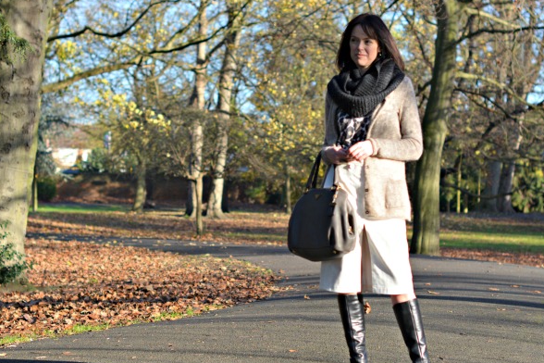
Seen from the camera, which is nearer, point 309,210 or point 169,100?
point 309,210

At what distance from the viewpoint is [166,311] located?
29.8ft

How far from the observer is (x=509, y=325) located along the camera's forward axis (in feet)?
24.9

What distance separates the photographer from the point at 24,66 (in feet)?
34.1

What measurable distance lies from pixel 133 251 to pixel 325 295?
368 inches

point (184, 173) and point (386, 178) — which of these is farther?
point (184, 173)

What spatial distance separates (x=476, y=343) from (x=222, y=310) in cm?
329

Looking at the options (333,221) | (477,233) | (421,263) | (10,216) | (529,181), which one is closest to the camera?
(333,221)

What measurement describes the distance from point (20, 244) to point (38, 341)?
4232 mm

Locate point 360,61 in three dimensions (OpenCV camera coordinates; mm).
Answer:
(505, -685, 4765)

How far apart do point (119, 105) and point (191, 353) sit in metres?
15.3

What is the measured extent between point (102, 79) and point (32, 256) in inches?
195

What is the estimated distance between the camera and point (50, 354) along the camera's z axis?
5.99m

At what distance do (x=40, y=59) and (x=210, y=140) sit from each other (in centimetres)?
1433

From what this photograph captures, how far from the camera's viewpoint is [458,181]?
144 feet

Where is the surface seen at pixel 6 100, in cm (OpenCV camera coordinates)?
(-329, -101, 1038)

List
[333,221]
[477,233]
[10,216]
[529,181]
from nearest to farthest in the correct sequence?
[333,221]
[10,216]
[477,233]
[529,181]

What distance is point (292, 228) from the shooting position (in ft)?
14.9

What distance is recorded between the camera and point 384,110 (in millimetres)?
4690

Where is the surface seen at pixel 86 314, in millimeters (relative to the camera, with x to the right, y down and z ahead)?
(-2004, 1434, 8943)

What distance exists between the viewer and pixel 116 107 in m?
21.8

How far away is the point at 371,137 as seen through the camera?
4.65 metres

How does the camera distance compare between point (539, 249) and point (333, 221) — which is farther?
point (539, 249)
